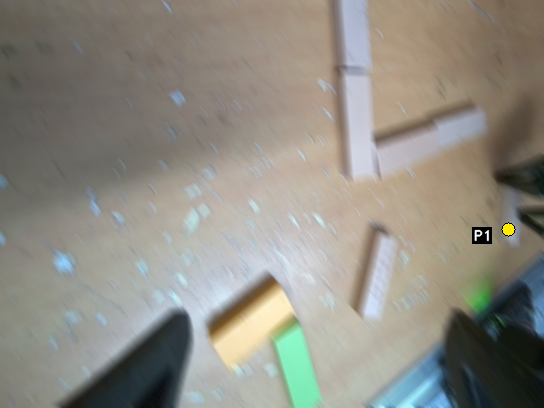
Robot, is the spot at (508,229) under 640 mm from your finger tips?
yes

